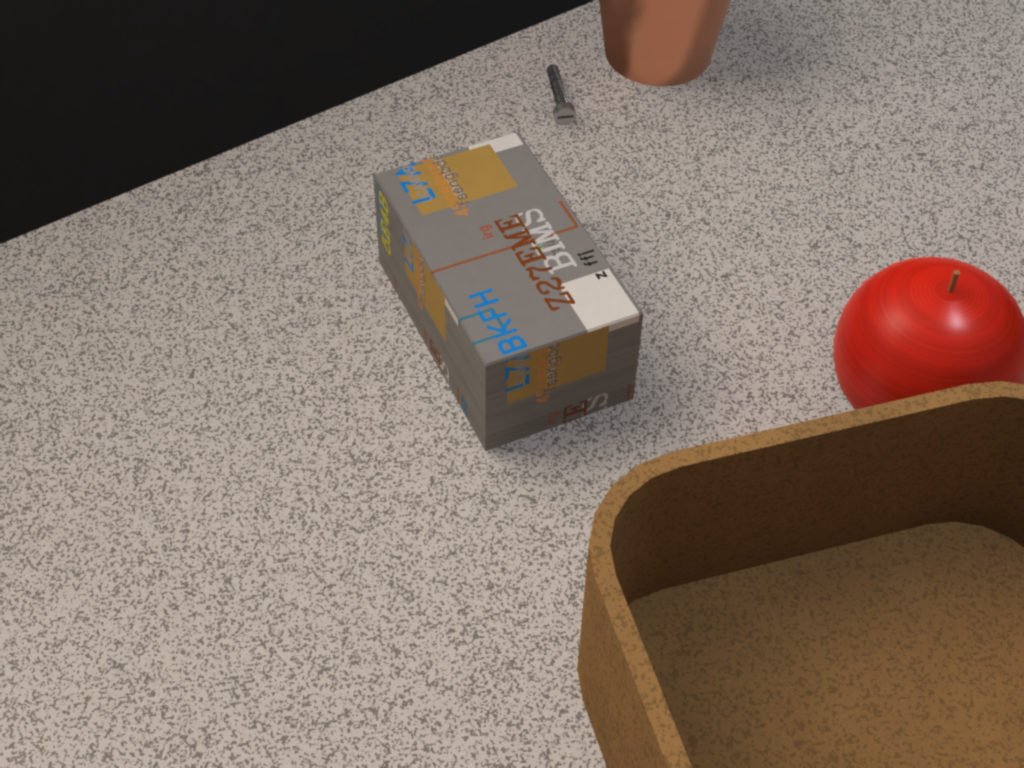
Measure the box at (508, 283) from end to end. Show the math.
Actual size ≈ 12.8 cm
Endpoints: (437, 156), (583, 416)
Size in the image = √((583 − 437)² + (416 − 156)²) = 298 px
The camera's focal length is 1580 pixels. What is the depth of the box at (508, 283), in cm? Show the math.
Depth = focal length × actual size / size in the image = 1580 × 12.8 / 298 = 67.9 cm
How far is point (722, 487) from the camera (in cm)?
55.5
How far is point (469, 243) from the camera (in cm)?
64.2
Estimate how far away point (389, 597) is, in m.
0.60
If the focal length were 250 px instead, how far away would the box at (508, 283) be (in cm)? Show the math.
Depth = focal length × actual size / size in the image = 250 × 12.8 / 298 = 10.7 cm
